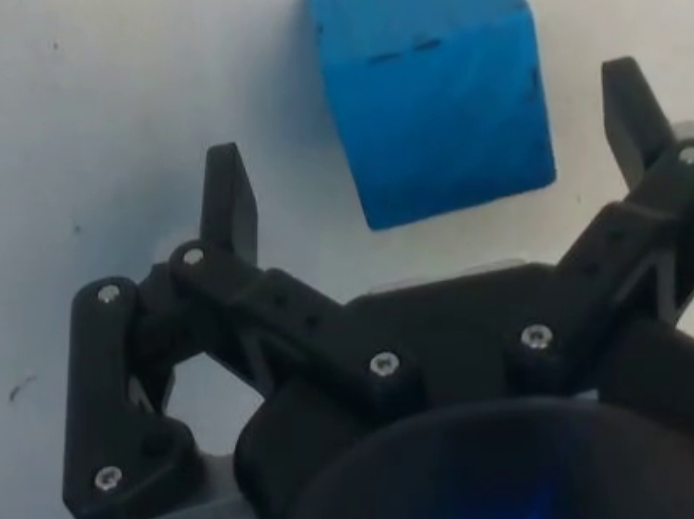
The spot at pixel (354, 222) is how far from the camera? Answer in cm.
32.2
Next, the distance between the spot at pixel (39, 269) and the spot at pixel (236, 115). Answer in cm.
8.4
From where the camera sits, does the blue cube located at (432, 80) lie nearer than the spot at pixel (618, 16)?
yes
